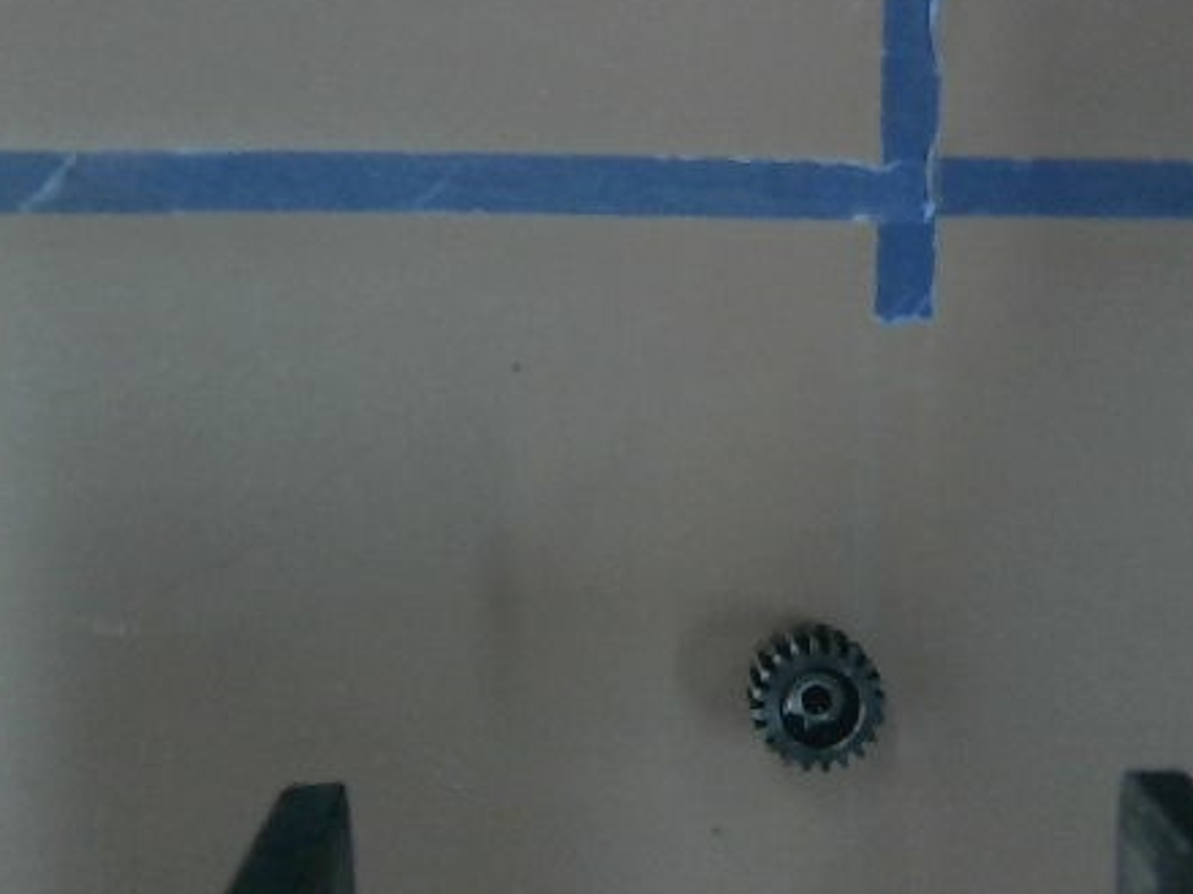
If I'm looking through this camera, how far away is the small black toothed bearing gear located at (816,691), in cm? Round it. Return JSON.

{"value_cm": 21}

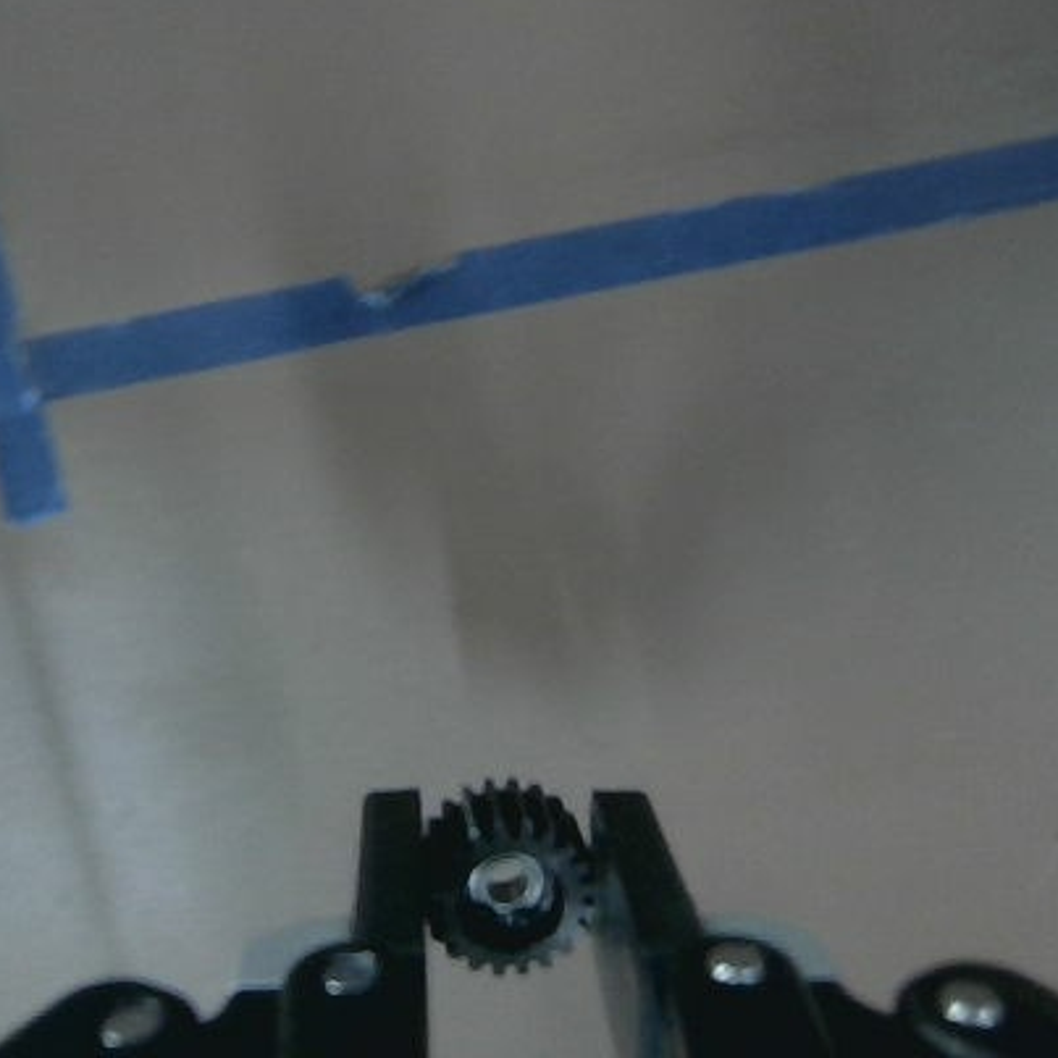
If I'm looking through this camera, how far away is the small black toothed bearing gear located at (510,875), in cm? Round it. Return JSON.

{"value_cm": 14}

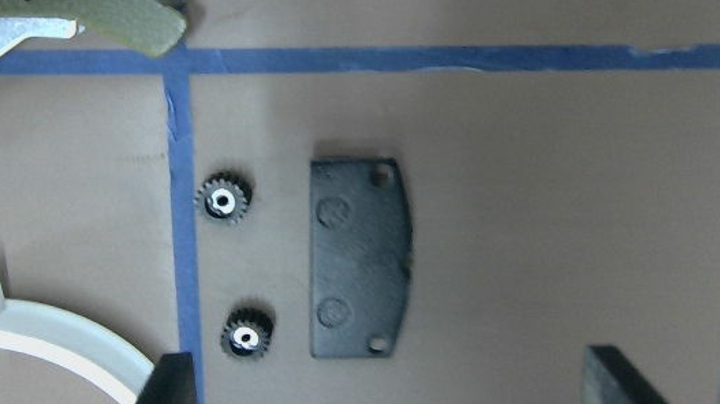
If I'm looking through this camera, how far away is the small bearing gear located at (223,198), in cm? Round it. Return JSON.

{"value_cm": 26}

